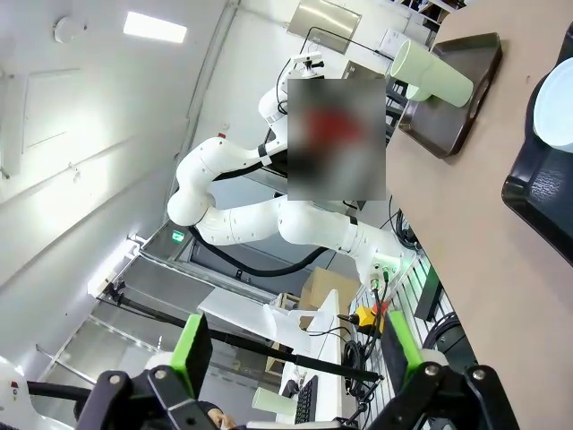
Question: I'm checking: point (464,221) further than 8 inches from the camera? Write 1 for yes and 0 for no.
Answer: 1

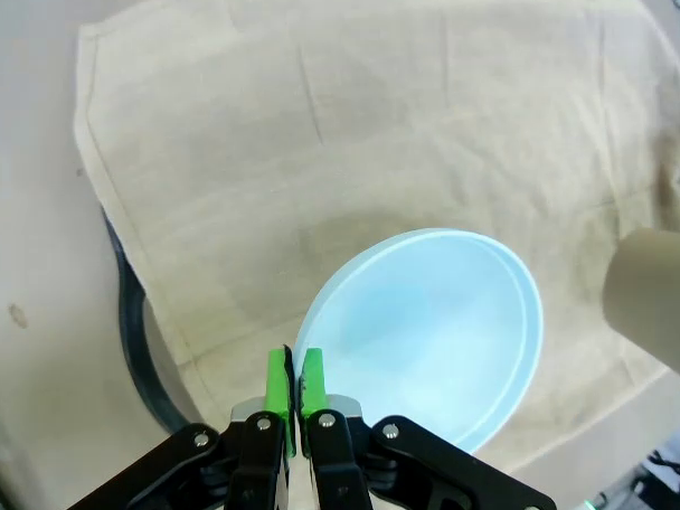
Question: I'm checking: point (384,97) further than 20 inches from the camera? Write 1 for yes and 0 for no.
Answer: 0

